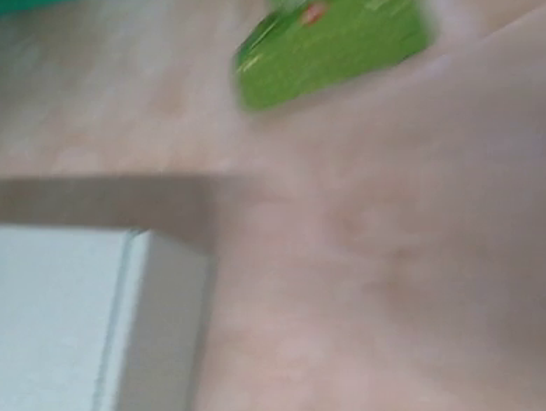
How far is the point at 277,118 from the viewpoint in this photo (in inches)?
8.09

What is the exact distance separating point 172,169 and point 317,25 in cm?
7.8

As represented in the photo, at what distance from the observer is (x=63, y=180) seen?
9.86 inches

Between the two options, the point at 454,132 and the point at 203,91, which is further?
the point at 203,91

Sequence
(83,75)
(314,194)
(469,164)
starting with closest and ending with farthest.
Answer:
(469,164), (314,194), (83,75)

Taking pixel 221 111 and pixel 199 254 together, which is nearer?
pixel 199 254

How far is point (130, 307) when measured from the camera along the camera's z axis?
6.29 inches

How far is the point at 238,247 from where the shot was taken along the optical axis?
0.650ft

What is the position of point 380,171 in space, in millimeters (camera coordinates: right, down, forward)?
(35, -11, 181)

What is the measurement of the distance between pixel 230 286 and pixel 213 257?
1.4cm

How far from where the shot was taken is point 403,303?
0.544 ft

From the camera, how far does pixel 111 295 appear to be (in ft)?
0.540

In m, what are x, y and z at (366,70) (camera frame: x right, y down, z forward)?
(0.031, -0.045, 0.190)

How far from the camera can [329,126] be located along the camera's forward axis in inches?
7.65

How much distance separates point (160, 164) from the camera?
0.740ft

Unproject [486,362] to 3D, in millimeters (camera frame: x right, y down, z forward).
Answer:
(59, 44, 151)

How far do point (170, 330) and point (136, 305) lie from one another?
0.019 meters

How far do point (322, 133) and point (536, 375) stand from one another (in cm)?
10.1

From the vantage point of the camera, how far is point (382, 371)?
0.163 metres

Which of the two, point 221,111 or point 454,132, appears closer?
point 454,132

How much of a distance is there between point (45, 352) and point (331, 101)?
12.7 cm

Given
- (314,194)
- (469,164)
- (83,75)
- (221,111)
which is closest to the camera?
(469,164)
